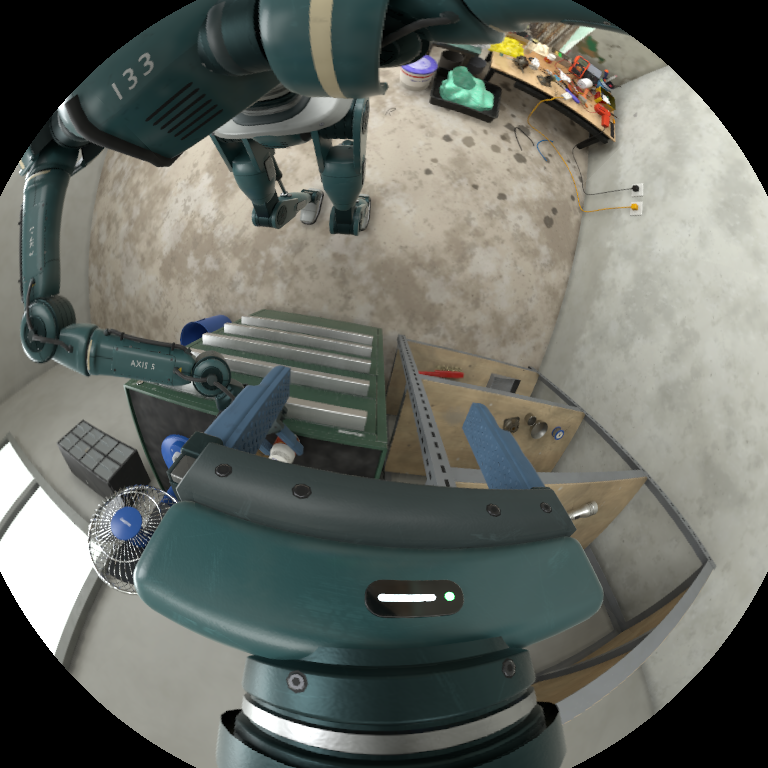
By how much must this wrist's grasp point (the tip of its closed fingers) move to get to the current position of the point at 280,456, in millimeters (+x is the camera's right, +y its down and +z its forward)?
(-179, 117, 259)

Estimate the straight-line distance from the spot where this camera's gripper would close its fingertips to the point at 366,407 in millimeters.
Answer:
451

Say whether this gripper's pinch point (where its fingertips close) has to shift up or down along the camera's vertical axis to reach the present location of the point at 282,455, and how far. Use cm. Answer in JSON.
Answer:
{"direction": "down", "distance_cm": 11.6}

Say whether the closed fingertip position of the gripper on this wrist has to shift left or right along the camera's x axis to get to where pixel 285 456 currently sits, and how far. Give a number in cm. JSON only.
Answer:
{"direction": "left", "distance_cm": 17.2}

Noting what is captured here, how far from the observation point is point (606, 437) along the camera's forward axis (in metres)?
0.805

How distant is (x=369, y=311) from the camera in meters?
1.314

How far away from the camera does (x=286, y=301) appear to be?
127.4 cm

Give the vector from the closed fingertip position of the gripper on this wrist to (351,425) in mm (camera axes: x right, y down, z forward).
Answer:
(-64, 73, 355)

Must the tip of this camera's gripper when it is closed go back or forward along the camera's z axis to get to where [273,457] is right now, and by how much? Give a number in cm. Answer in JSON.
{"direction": "forward", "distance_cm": 26.0}

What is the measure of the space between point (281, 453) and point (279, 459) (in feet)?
0.038

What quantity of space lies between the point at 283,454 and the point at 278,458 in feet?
0.039

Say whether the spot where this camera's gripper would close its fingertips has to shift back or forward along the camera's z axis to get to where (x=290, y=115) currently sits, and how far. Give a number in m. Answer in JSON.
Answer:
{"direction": "forward", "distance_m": 0.102}

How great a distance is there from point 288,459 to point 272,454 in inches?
1.19

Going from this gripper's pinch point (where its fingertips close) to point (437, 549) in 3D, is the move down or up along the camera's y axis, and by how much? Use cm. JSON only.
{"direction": "down", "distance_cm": 2.8}

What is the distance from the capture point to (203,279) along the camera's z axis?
118.0 centimetres

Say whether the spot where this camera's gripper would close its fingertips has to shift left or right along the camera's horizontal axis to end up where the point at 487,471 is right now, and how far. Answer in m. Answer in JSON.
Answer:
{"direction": "right", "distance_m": 0.054}

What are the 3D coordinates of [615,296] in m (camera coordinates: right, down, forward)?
(1.139, -0.430, 0.851)

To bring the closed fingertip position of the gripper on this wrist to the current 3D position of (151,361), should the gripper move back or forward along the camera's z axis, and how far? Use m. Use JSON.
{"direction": "forward", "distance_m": 0.096}

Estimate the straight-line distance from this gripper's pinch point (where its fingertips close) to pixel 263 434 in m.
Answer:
0.071

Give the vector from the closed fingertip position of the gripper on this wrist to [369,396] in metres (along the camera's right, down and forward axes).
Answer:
(-0.035, 0.022, 0.498)
